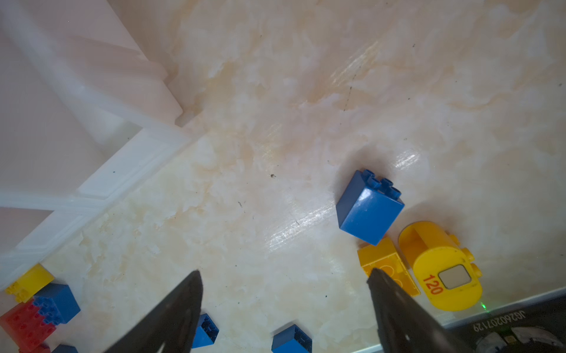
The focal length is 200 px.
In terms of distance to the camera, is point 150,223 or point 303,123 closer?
point 303,123

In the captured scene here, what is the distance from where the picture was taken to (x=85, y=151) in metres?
0.183

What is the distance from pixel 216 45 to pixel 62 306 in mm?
396

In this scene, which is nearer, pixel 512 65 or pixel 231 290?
pixel 512 65

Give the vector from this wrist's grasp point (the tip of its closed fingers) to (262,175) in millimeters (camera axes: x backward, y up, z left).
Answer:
(-90, 45, 20)

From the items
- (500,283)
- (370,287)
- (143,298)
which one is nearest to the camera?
(370,287)

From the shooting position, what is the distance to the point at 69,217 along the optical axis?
18.4 centimetres

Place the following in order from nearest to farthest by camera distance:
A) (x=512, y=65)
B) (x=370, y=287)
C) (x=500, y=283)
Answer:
1. (x=370, y=287)
2. (x=512, y=65)
3. (x=500, y=283)

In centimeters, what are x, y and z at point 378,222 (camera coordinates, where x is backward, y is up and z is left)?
(-14.9, -3.8, -7.0)

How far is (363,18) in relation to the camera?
13.6 cm

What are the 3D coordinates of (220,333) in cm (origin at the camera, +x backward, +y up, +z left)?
(-26.8, -20.9, 8.8)

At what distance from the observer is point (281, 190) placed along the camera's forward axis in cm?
18.6

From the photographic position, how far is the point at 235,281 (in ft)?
0.763

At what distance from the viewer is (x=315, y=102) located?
0.158 metres

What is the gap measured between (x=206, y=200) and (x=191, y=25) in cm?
14.3

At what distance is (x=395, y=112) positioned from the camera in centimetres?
15.1

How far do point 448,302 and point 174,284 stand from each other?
0.945 feet

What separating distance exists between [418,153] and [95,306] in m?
0.455

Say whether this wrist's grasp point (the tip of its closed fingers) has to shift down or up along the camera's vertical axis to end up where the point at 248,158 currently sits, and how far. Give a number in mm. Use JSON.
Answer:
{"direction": "up", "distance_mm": 60}

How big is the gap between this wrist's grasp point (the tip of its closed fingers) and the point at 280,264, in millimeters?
129

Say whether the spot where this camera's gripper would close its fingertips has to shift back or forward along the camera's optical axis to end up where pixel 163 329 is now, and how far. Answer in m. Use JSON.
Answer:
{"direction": "back", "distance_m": 0.026}

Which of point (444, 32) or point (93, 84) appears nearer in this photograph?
point (93, 84)

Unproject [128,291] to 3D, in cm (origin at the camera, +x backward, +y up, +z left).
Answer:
(-26.9, -15.6, 21.3)

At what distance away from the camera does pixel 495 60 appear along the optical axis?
0.433 ft

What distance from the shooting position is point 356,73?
0.482 ft

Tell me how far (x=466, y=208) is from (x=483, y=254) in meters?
0.048
